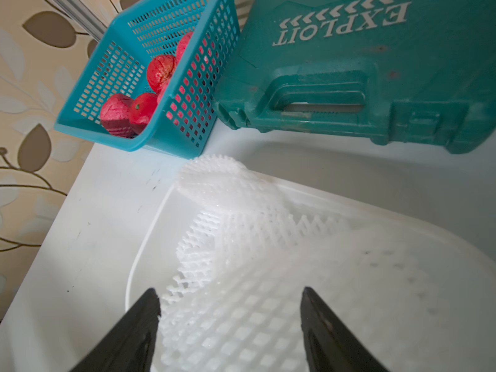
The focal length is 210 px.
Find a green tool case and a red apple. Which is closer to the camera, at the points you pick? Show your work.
Green tool case: at (383, 70), depth: about 15.6 cm
Red apple: at (161, 66), depth: about 34.4 cm
Compare the depths: 15.6 < 34.4
Closer: green tool case
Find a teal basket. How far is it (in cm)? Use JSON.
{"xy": [145, 33], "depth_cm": 43.3}
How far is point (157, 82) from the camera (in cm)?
35.4
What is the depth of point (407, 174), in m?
0.170
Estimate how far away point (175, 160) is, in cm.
33.6
